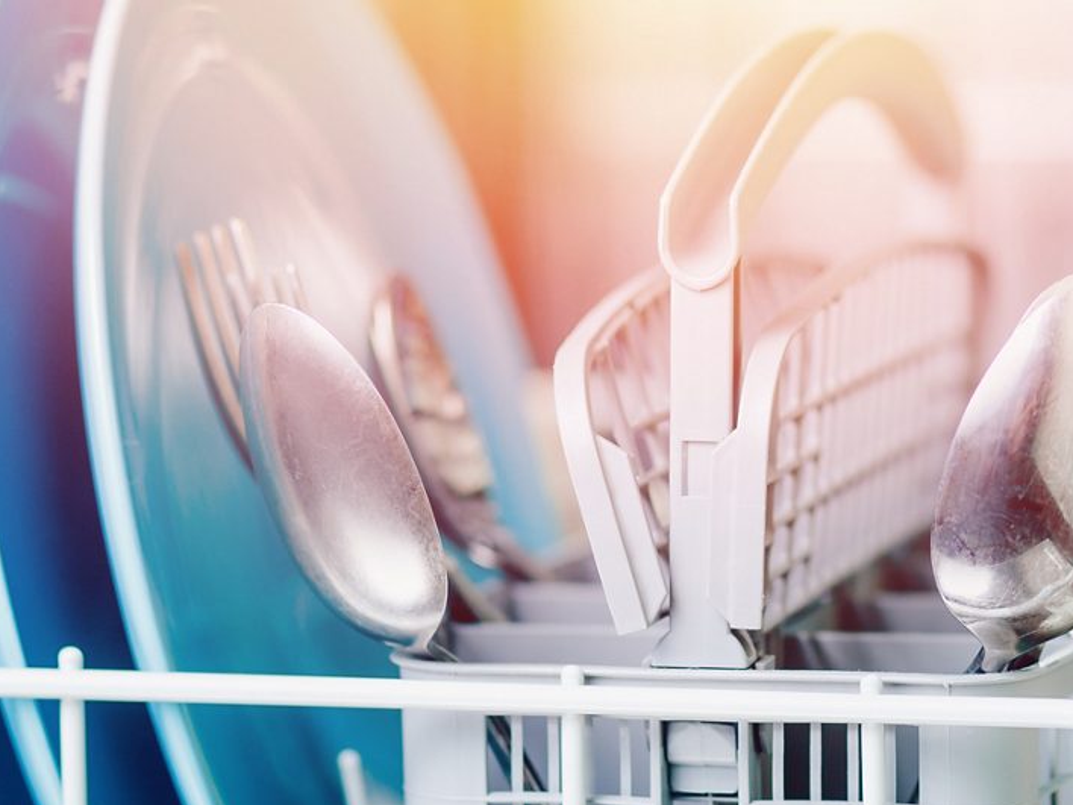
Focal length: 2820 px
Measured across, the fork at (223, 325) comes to 24 mm.
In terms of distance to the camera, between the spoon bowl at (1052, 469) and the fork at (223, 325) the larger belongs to the fork.
